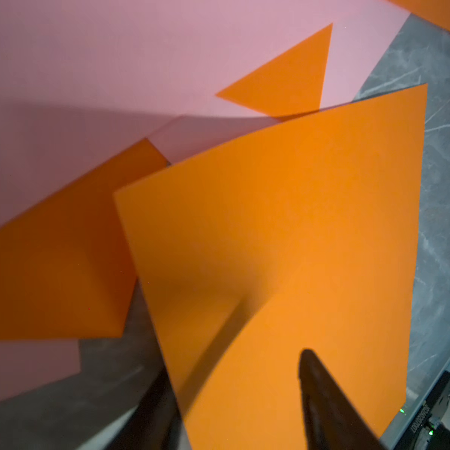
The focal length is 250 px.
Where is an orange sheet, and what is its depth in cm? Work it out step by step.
Pixel: (44, 280)
Edge pixels: (11, 221), (82, 337)
Size in the image = √((82 − 11)² + (337 − 221)²) = 136 px
Physical size ≈ 3.7 cm
Depth = focal length × physical size ÷ size in the image = 250 × 3.7 ÷ 136 = 6.8 cm
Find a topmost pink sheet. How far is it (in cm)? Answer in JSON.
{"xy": [31, 86], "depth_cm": 5.8}
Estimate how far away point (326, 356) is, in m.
0.153
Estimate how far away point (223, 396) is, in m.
0.106
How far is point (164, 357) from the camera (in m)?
0.089
